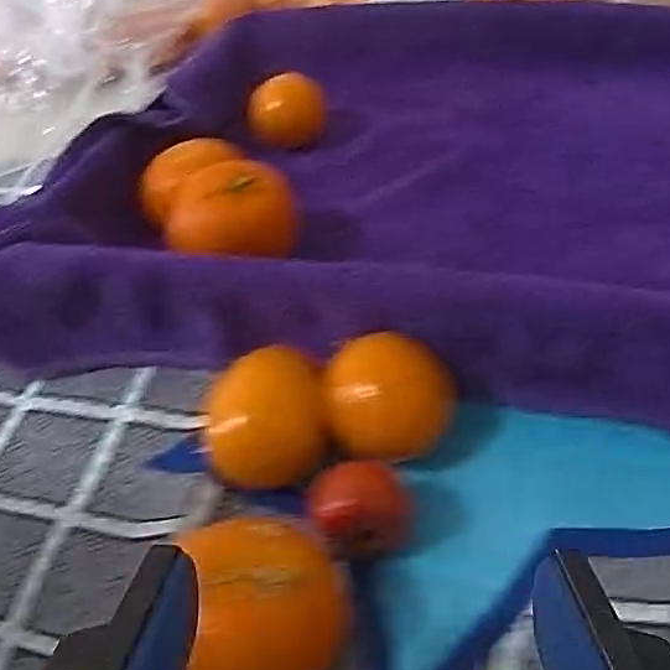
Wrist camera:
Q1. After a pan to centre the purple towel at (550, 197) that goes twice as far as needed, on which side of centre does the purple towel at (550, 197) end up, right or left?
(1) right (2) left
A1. 2

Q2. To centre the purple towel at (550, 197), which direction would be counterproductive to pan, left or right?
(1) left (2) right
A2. 1

